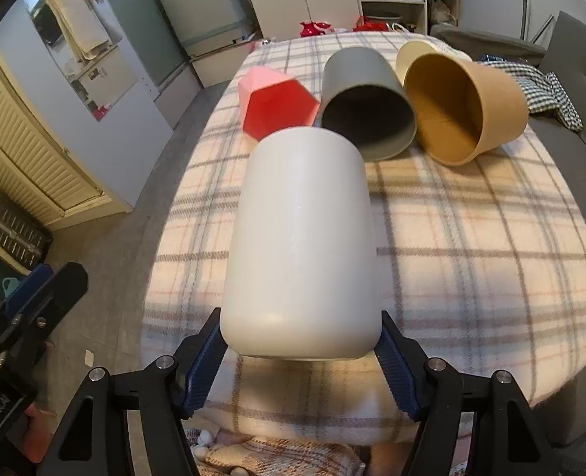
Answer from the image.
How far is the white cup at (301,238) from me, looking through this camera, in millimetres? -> Roughly 90 millimetres.
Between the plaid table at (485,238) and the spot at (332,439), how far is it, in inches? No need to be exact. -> Roughly 6 inches.
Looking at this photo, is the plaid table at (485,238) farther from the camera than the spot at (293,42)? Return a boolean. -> False
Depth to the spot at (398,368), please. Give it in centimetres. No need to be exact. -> Roughly 7 centimetres.
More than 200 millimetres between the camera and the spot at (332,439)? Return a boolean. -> False
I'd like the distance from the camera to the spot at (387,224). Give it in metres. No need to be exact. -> Roughly 0.16 metres.
